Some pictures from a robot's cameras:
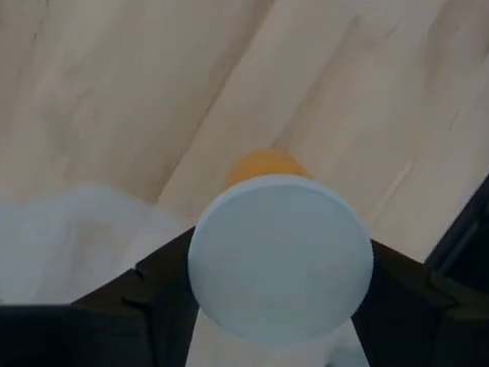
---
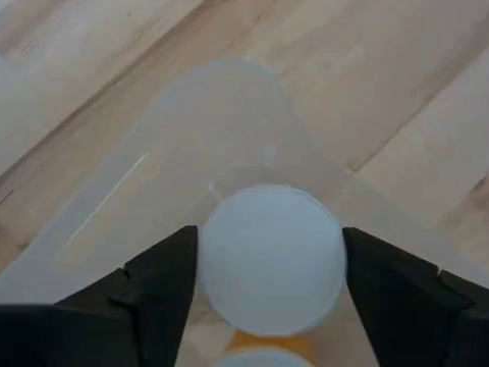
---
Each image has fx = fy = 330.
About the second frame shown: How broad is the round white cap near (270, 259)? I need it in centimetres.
approximately 4.2cm
